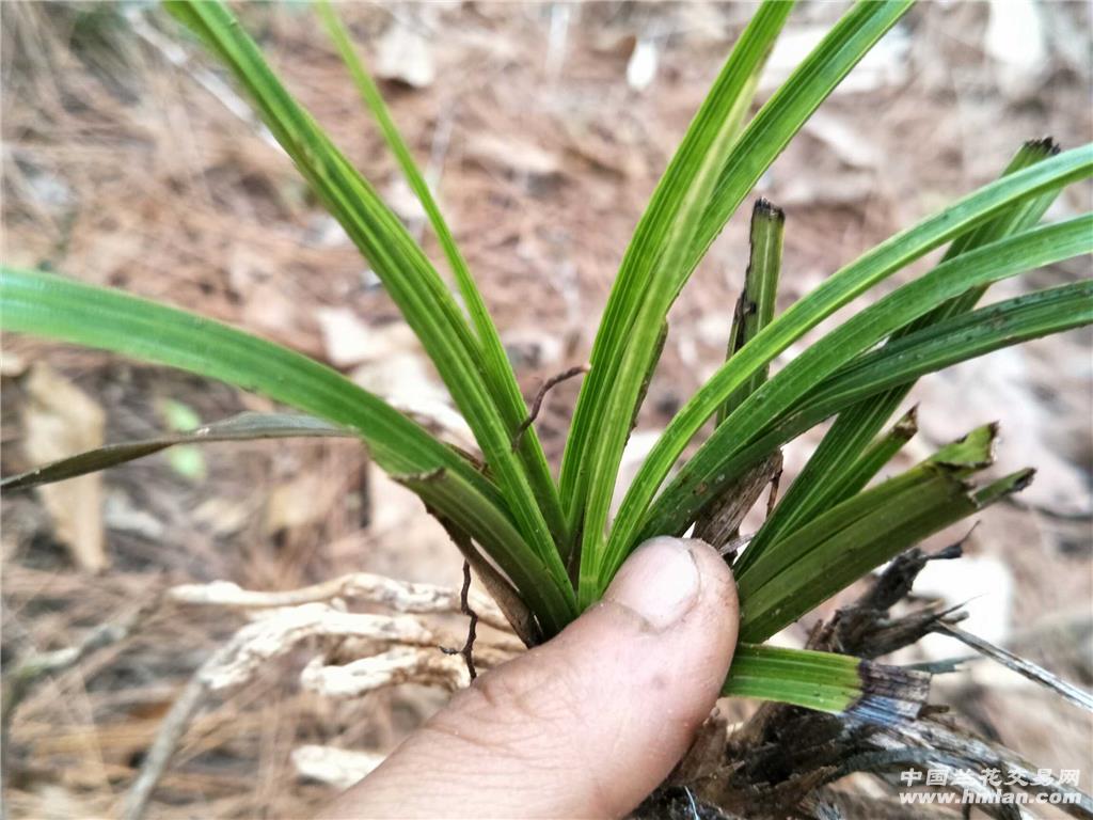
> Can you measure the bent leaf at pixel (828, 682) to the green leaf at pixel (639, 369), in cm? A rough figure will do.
About 4 cm
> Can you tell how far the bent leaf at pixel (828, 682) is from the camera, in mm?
About 104 mm
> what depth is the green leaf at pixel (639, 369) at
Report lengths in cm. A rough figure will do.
About 10 cm
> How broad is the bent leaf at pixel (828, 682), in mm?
About 6 mm
